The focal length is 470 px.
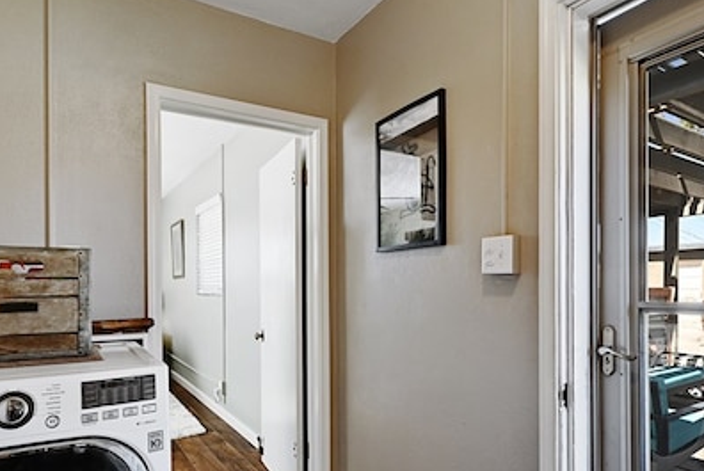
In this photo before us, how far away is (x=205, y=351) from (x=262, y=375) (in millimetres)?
1831

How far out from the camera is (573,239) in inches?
53.2

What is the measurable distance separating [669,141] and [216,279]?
3789mm

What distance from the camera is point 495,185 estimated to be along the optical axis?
160 centimetres

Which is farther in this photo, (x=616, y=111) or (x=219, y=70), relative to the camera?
(x=219, y=70)

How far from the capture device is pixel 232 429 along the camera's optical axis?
3.73m

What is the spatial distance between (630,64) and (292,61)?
5.25 feet

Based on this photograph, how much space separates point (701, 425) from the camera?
1.16 meters

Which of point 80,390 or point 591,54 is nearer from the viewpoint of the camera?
point 80,390

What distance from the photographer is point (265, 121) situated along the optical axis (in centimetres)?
234

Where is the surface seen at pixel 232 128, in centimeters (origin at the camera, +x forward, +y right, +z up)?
(382, -95, 82)

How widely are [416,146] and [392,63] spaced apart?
1.47 ft

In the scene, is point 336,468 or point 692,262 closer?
point 692,262

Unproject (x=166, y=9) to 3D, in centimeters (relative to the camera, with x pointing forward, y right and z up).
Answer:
(217, -81, 97)

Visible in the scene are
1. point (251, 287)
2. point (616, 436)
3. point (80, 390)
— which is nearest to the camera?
point (80, 390)

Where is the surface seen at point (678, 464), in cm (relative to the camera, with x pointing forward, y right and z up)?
(118, 86, -61)

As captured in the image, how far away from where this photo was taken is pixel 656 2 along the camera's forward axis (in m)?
1.33

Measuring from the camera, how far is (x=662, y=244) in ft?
4.15

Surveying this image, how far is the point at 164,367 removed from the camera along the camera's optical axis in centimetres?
120

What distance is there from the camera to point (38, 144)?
1849mm

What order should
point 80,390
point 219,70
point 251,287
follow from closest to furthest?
point 80,390 < point 219,70 < point 251,287

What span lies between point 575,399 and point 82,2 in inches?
91.7

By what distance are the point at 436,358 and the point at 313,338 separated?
0.82 metres
